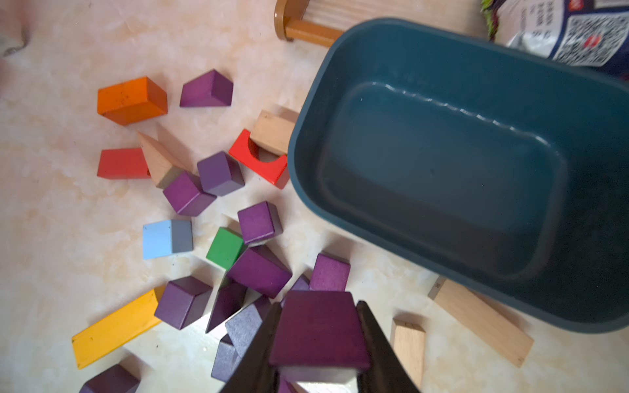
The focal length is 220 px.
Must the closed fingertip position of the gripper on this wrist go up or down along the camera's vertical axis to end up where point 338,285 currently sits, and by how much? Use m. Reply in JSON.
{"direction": "down", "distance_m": 0.024}

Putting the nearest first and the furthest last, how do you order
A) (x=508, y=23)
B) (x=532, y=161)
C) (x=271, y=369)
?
(x=271, y=369) < (x=508, y=23) < (x=532, y=161)

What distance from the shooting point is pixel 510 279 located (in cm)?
19.1

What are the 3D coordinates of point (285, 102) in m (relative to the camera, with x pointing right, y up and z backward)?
(-0.035, 0.092, -0.249)

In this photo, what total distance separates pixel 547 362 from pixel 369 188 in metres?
0.195

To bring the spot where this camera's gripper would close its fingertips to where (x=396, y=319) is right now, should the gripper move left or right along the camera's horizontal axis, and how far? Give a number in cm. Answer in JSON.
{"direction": "right", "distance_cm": 7.2}

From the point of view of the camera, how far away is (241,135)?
0.215m

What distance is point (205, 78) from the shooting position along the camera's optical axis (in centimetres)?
24.1

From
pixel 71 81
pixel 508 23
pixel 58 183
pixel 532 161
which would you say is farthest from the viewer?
pixel 71 81

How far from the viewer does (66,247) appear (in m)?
0.243

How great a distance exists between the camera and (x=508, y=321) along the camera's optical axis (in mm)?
178

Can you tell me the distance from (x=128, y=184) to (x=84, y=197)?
0.175 ft

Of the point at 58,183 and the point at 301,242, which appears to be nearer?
the point at 301,242

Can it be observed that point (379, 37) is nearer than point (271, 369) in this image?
No

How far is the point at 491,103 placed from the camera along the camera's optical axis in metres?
0.205

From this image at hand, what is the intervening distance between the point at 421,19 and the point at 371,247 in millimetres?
244

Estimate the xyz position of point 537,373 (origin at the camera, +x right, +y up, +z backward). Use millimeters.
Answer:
(181, -141, -180)

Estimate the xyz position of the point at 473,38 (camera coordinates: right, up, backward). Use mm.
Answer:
(121, 108, -170)

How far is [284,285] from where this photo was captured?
21.3cm

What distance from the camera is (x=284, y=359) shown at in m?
0.070

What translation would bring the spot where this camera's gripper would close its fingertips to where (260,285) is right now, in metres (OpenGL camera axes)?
(-0.051, -0.030, -0.104)

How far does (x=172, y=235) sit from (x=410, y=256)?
20.5cm

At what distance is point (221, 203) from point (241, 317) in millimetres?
106

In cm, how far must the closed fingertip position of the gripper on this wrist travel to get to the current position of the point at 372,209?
13.5

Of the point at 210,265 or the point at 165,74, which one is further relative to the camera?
the point at 165,74

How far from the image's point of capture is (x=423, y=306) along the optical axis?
198mm

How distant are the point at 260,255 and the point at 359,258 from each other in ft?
0.302
